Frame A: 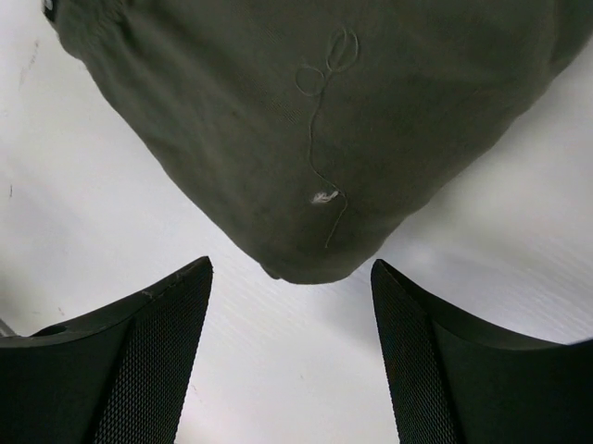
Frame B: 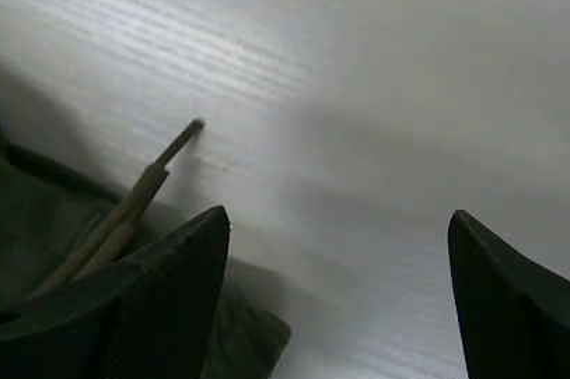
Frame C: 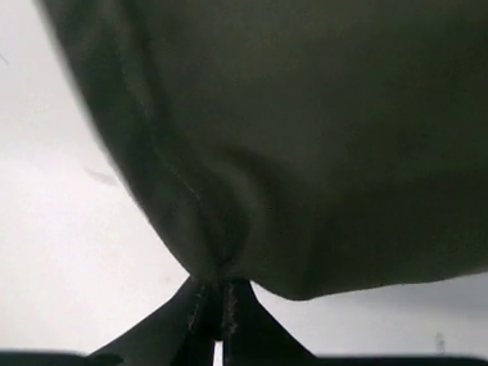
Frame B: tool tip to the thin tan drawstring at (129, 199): 7.3 cm.
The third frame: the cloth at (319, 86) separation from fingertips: 6.0 cm.
